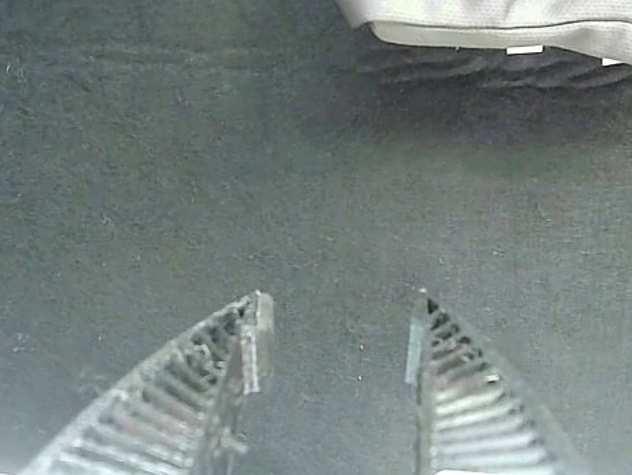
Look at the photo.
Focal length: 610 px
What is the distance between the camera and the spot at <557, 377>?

Estimated at 11.5 in.

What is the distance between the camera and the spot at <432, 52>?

Estimated at 10.5 in.

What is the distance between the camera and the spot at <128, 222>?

Estimated at 10.8 in.

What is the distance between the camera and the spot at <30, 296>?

Estimated at 10.9 in.

